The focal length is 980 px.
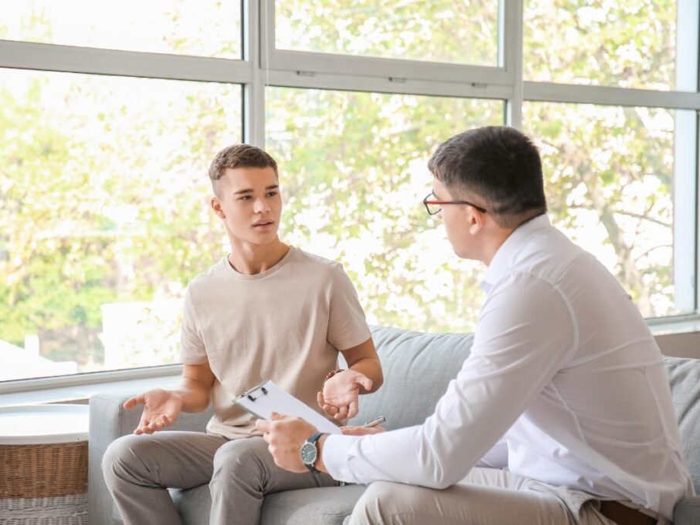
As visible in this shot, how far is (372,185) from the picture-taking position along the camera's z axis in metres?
4.44

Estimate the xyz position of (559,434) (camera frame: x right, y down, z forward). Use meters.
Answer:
(0.39, 0.32, 1.83)

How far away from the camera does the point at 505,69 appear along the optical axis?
4.76m

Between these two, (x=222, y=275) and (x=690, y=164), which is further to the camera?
(x=690, y=164)

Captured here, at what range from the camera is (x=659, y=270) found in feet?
18.4

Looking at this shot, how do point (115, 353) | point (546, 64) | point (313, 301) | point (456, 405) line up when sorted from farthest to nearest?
point (546, 64) > point (115, 353) > point (313, 301) > point (456, 405)

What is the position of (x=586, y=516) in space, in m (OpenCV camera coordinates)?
(0.43, 0.47, 1.80)

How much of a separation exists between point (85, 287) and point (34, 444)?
0.93 meters

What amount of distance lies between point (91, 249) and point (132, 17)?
2.95 feet

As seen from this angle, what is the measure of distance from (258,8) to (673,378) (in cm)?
235

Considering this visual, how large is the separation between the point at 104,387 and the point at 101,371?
0.10 m

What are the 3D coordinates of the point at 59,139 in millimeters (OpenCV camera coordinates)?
(-1075, -455, 3600)

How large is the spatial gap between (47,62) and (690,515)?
2.68 meters

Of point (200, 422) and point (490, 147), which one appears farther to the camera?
point (200, 422)

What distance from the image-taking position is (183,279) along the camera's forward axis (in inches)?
154

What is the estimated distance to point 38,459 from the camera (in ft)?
9.47

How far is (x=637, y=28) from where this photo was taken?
17.8ft

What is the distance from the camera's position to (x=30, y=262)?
11.7 feet

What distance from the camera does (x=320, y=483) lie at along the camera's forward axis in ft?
8.37

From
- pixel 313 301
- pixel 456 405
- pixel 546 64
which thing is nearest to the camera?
pixel 456 405

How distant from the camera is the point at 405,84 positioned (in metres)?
4.43

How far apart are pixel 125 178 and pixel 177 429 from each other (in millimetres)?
1185

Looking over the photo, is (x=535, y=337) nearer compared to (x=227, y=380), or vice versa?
(x=535, y=337)
